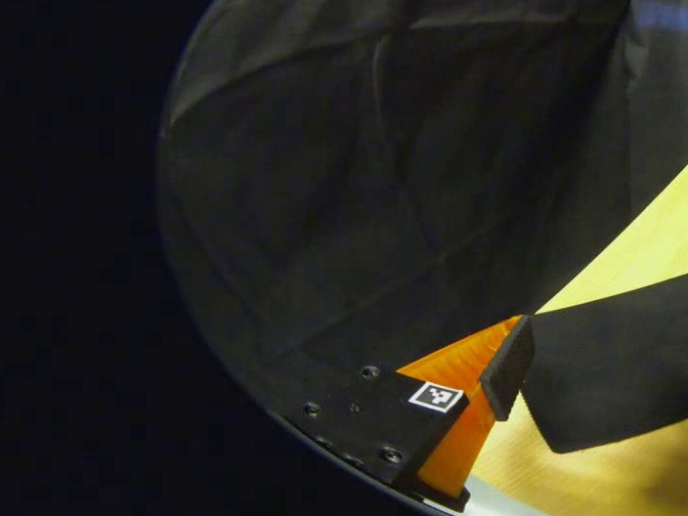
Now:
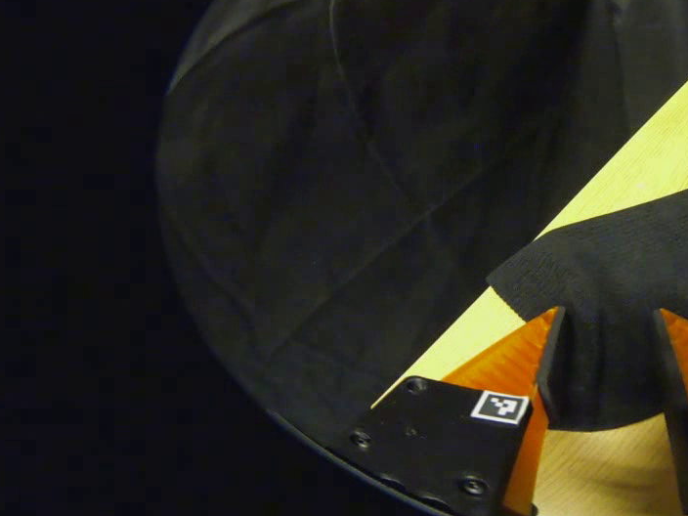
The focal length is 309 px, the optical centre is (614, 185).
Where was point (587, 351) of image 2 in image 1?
[583, 392]
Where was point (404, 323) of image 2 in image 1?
[404, 349]
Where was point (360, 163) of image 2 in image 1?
[388, 208]
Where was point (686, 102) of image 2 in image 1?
[684, 188]
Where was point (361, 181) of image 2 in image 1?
[387, 223]
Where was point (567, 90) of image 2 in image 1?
[578, 151]
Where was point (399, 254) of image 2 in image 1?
[411, 289]
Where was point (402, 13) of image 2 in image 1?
[439, 74]
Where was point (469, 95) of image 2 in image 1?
[491, 155]
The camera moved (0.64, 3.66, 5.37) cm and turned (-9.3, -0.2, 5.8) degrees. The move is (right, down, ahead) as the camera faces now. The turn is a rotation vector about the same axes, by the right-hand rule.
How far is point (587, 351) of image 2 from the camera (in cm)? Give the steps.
In image 1: (583, 392)
Lens distortion: too large to triangulate
Estimated depth ≈ 11.8 cm
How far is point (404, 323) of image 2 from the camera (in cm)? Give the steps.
In image 1: (404, 349)
Lens distortion: too large to triangulate
Estimated depth ≈ 34.0 cm
